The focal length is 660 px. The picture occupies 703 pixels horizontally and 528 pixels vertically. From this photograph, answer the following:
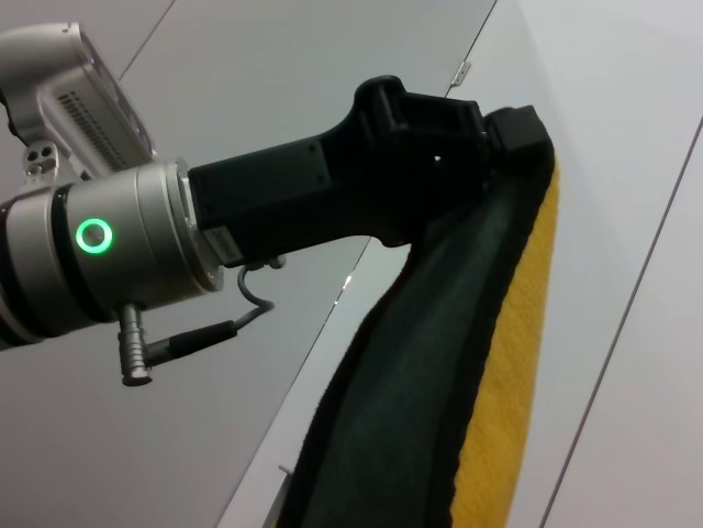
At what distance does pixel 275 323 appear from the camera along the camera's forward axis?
0.81 meters

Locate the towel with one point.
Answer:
(438, 363)

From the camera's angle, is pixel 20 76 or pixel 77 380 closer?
pixel 20 76

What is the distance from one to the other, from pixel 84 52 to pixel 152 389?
0.48 m

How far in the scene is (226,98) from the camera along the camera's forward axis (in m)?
0.74

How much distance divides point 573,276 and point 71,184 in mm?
645

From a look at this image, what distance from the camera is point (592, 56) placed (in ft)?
2.97

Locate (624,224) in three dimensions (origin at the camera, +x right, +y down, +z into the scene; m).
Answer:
(0.322, -0.049, 0.814)

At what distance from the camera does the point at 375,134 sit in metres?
0.26

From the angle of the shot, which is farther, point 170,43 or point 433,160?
point 170,43

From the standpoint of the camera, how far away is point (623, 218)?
0.82 meters

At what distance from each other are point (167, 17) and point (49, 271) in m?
0.49

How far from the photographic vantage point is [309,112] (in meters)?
0.81

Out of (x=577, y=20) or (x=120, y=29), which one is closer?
(x=120, y=29)

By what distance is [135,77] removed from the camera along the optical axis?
26.40 inches

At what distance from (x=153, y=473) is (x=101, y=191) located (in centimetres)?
53.2

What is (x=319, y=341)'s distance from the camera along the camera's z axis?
2.764ft

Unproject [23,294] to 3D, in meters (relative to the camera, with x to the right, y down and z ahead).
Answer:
(-0.134, 0.011, 0.269)
